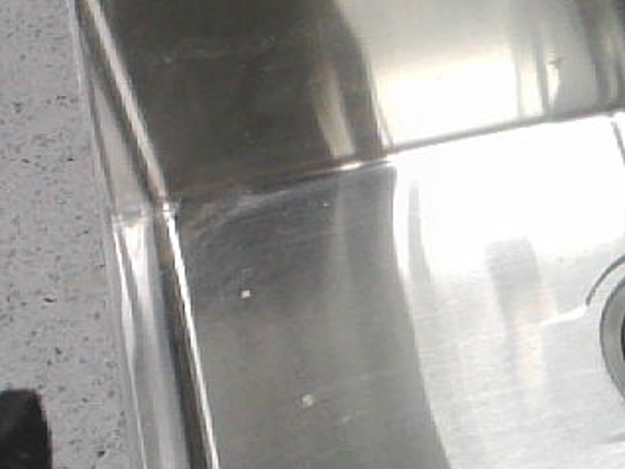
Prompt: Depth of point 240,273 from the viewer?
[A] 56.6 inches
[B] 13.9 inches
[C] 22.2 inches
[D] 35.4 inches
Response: C

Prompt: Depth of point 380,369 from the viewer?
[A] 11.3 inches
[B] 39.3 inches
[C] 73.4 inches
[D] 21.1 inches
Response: D

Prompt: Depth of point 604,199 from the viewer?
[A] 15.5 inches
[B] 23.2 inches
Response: B

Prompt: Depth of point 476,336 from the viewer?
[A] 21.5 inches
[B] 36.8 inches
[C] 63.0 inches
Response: A

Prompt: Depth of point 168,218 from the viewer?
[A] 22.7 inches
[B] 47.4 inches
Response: A

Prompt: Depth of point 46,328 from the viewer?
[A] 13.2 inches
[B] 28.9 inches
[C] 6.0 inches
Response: A

